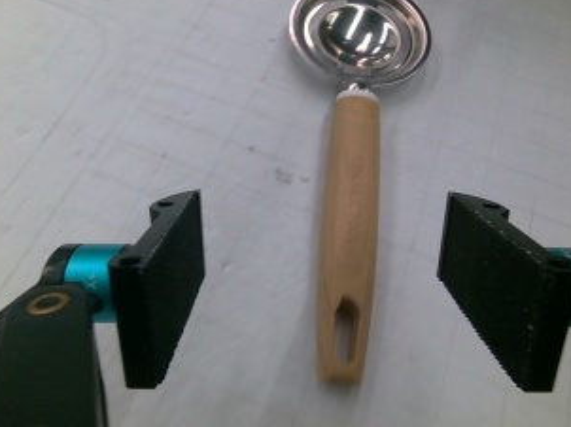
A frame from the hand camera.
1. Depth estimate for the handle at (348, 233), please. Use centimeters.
16.2 centimeters.
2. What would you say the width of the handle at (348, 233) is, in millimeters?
22 millimeters.
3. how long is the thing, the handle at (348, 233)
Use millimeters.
122 millimeters.
